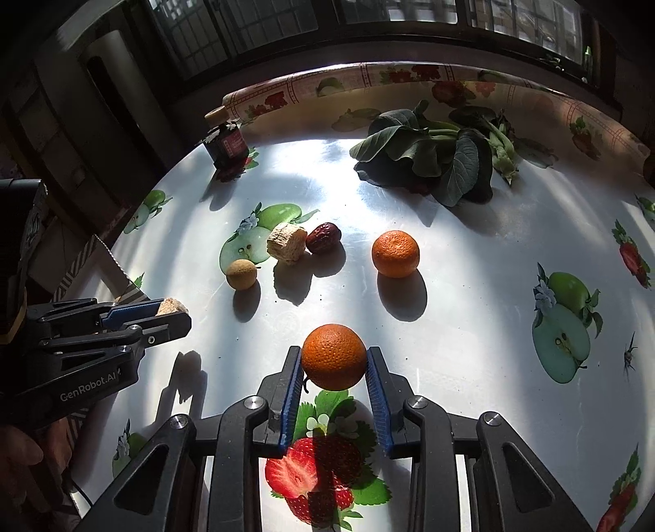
the spot at pixel x=387, y=431 depth (from camera) ... 6.6 cm
measured depth of the spot at pixel x=259, y=352 ... 16.4 cm
deeper of the spot at pixel x=442, y=146 and the spot at pixel x=396, y=287 ... The spot at pixel x=442, y=146
range to the spot at pixel x=425, y=283 ... 16.2 cm
the spot at pixel x=296, y=272 / the spot at pixel x=396, y=287 distance ... 7.6 cm
